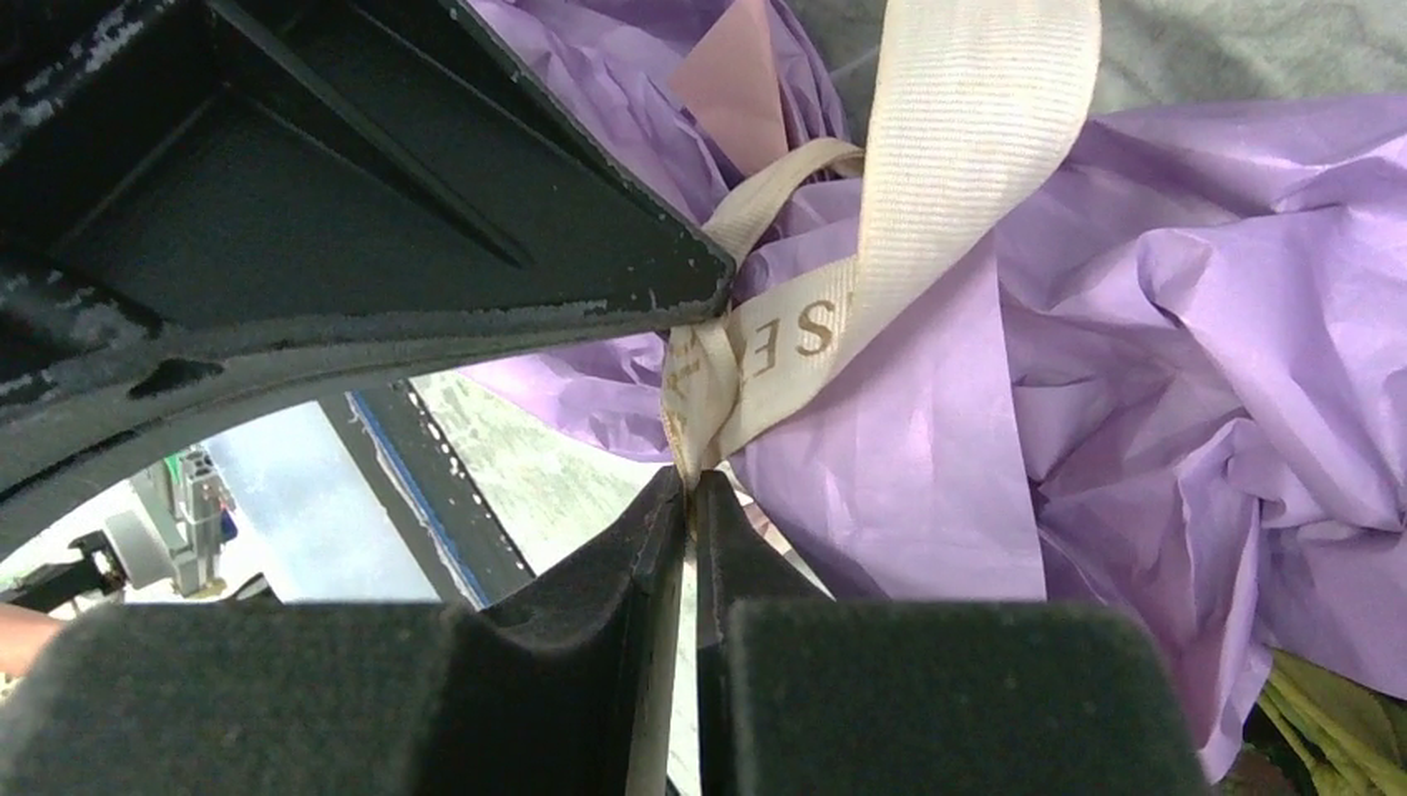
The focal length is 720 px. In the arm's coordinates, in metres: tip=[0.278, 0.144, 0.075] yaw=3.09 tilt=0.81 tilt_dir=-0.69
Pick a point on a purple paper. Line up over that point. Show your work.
Purple paper: at (1180, 297)
Where the gripper would land: (772, 436)
Error right in the image ≈ 0.075 m
Error up in the image ≈ 0.050 m
Image right, in the arm's axes = (cos(yaw), sin(yaw)) = (cos(3.09), sin(3.09)) = (-0.999, 0.052)
Image up, in the arm's axes = (-sin(yaw), cos(yaw)) = (-0.052, -0.999)
Move = error right · image right + error up · image up = 0.075 · (-0.999, 0.052) + 0.050 · (-0.052, -0.999) = (-0.078, -0.046) m
Goal = tip + move = (0.278, 0.144) + (-0.078, -0.046) = (0.200, 0.098) m
Length of the move = √((-0.078)² + (-0.046)²) = 0.091 m
Lined up before moving (within 0.02 m)? 0.091 ≥ 0.02, so no
